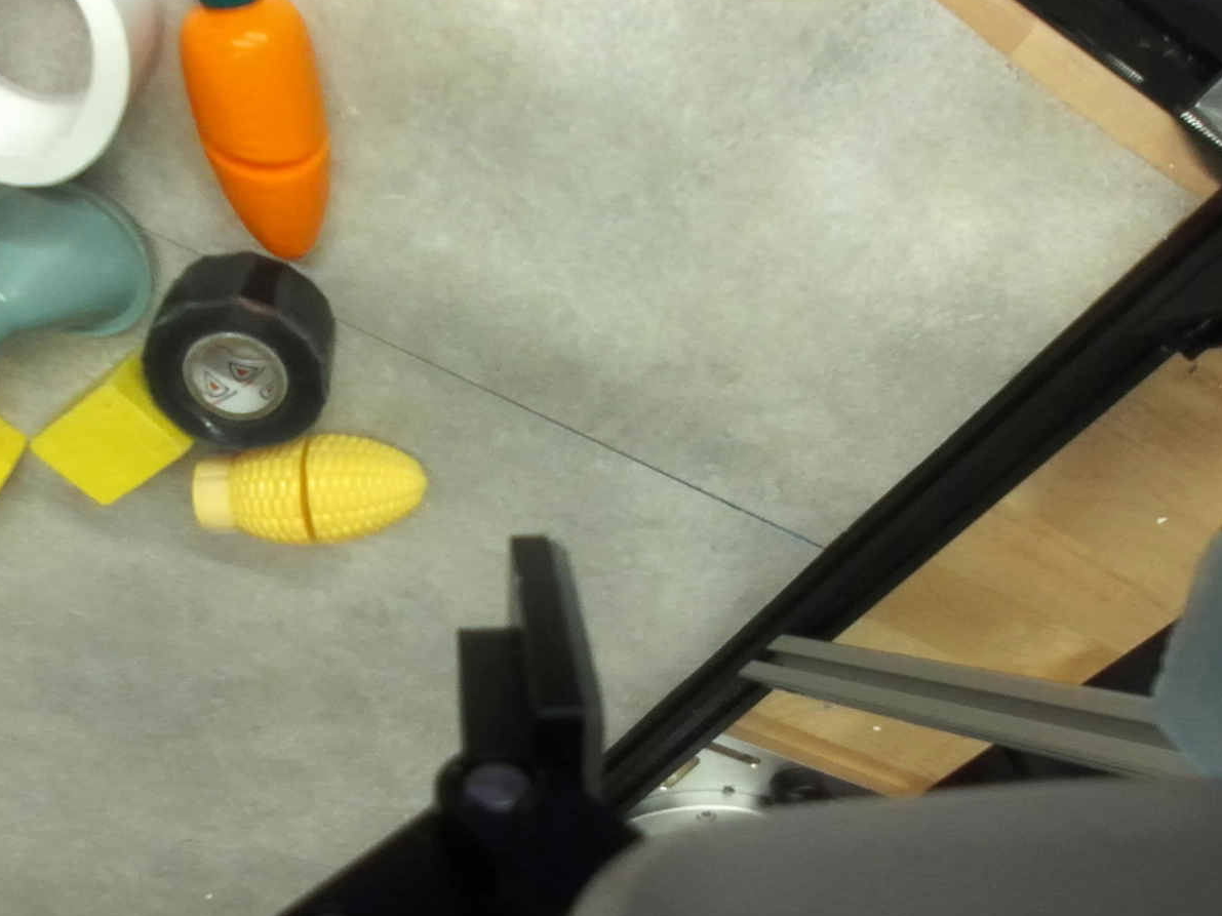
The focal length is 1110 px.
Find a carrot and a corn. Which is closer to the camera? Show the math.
Carrot: pixel (262, 123), depth: about 28.0 cm
Corn: pixel (312, 492), depth: about 36.2 cm
Comparison: 28.0 < 36.2
Closer: carrot
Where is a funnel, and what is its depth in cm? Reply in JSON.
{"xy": [43, 269], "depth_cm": 32.0}
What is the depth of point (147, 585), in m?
0.439
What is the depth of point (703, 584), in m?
0.432
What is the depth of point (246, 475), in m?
0.365
